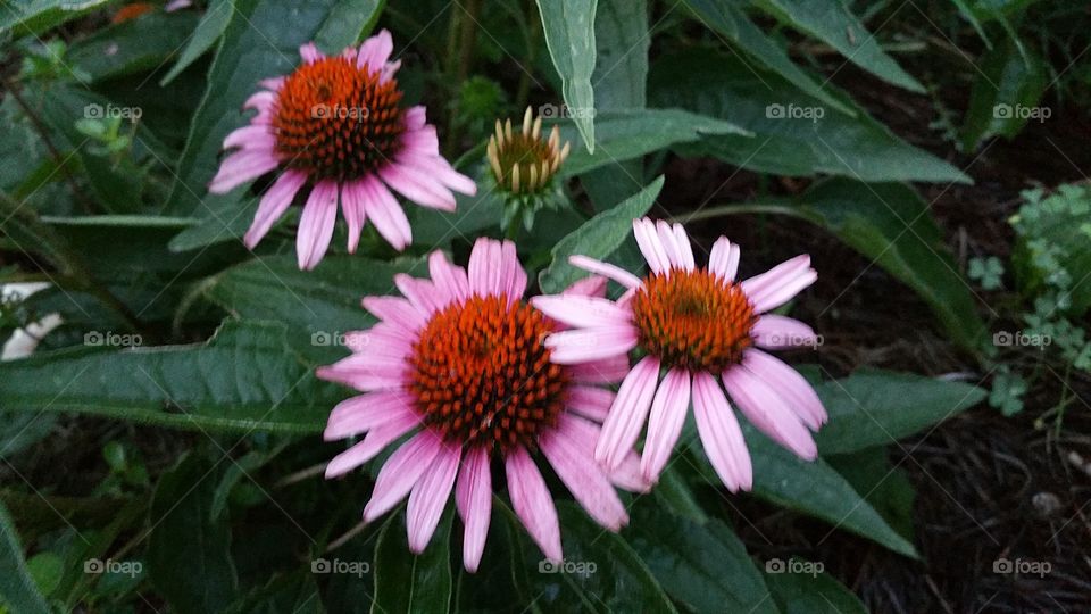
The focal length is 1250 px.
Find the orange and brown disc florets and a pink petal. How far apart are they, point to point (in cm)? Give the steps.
Orange and brown disc florets: at (488, 374), depth ≈ 26.1 cm
Pink petal: at (474, 505), depth ≈ 26.0 cm
Difference in the image plane ≈ 2.7 cm
Depth difference = 26.1 - 26.0 = 0.1 cm
Straight-line distance = √(difference in the image plane² + depth difference²) = √(2.7² + 0.1²) = 2.7 cm
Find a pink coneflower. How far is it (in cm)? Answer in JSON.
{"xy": [475, 403], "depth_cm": 26.2}
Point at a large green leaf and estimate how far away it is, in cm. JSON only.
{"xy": [784, 124], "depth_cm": 39.9}
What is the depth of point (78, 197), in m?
0.40
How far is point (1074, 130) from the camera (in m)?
0.47
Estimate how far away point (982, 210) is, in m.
0.47
